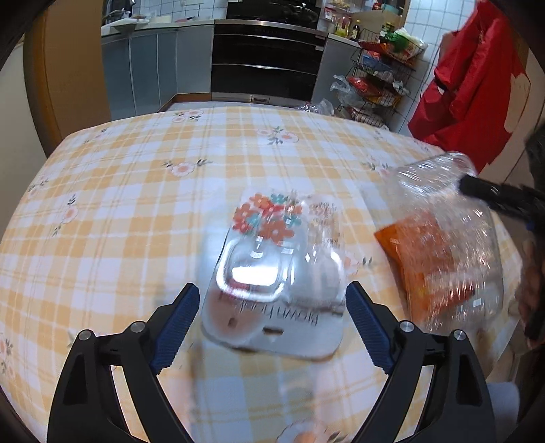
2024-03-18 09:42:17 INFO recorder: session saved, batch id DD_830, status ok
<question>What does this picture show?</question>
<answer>A kitchen table with a checked, flower-patterned cloth, a clear plastic-looking package in the middle, more clear plastic and something orange to the right, and black gripper fingers reaching in from below.</answer>
<question>farther from camera: the point at [224, 335] or the point at [378, 237]? Reply in plain English.</question>
<answer>The point at [378, 237] lies farther out.</answer>
<question>The point at [147, 295] — depth, in inches? Reply in plain English.</question>
<answer>It's roughly 5.7 in from the lens.</answer>
<question>In this picture, how far from the camera is the point at [113, 183], in inches? Reply in plain English.</question>
<answer>Approximately 8.4 in.</answer>
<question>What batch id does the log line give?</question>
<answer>DD_830</answer>
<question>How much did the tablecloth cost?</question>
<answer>Can't tell from the photo.</answer>
<question>Is the gap between the camera and the yellow checked tablecloth seen at [136, 204] smaller than 3 in?</question>
<answer>no</answer>
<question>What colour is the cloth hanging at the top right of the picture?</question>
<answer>It is red.</answer>
